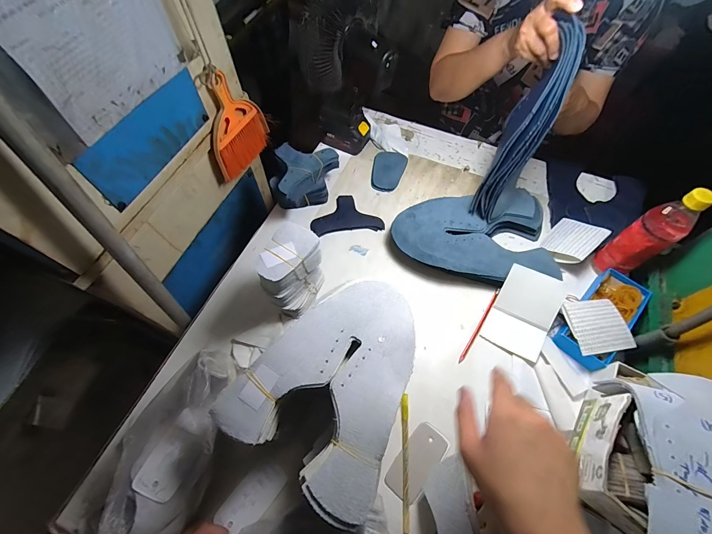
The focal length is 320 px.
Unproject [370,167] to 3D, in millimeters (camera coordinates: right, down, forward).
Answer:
(35, -238, 767)

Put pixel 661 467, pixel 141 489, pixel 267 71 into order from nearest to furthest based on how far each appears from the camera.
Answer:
pixel 661 467 < pixel 141 489 < pixel 267 71

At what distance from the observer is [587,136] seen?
170.3 cm

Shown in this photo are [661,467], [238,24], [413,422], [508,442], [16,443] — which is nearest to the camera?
[508,442]

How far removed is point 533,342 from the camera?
56.1 centimetres

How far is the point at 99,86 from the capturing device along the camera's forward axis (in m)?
0.395

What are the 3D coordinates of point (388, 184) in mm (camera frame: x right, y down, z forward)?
(72, -187, 724)

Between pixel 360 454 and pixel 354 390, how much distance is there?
6.6cm

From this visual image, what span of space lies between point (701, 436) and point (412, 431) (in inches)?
13.03

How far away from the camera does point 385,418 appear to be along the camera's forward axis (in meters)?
0.370

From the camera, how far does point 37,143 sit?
1.055 ft

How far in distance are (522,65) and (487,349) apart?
26.21 inches

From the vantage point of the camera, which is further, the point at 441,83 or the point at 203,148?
the point at 441,83

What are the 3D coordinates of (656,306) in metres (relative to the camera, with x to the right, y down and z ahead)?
(0.528, 0.070, 0.562)

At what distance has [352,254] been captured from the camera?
2.141 feet

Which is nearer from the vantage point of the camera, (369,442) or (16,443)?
(369,442)

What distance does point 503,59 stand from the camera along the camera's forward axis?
56.6cm

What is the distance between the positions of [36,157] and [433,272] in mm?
590

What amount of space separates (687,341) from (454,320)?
1.078 feet

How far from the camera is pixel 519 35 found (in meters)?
0.498

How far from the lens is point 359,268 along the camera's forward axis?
2.104 feet

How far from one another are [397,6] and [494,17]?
132.7cm

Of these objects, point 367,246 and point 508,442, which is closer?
point 508,442
